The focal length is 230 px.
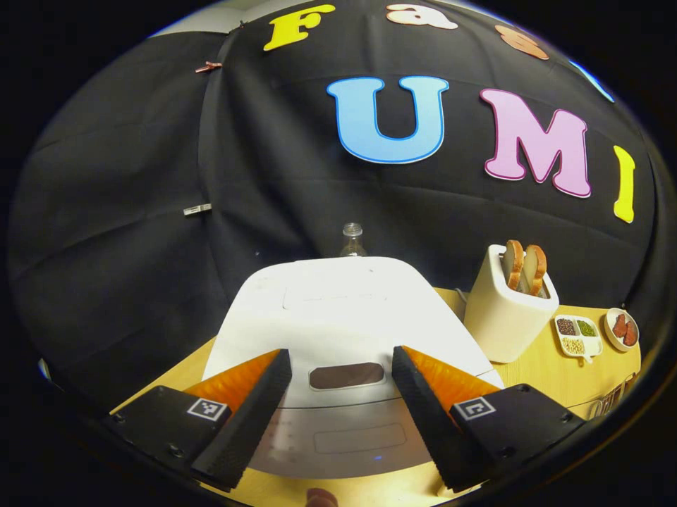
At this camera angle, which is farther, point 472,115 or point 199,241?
point 199,241

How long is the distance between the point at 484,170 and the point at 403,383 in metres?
0.545

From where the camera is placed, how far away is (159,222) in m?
0.563

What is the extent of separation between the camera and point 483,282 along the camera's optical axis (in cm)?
34.2

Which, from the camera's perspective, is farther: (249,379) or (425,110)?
(425,110)

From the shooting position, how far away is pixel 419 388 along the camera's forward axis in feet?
0.294

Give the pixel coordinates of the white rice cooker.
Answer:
[343, 309]

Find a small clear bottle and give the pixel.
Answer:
(350, 241)

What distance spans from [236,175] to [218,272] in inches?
16.93

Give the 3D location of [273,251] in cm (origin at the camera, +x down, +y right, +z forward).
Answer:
(-0.8, -23.1, 77.2)

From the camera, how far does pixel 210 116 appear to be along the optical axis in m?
0.576

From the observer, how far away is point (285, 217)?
2.265 feet

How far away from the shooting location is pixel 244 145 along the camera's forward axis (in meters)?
0.616

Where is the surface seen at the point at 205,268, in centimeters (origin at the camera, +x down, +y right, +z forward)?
(6.3, -51.0, 75.4)

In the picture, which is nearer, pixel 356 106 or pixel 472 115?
pixel 472 115

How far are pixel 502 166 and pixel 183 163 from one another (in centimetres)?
96.3

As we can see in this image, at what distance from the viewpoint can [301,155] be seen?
575 millimetres

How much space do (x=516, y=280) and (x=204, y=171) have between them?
93.9 centimetres

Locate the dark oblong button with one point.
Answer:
(347, 374)

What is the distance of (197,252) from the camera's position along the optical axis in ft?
2.352
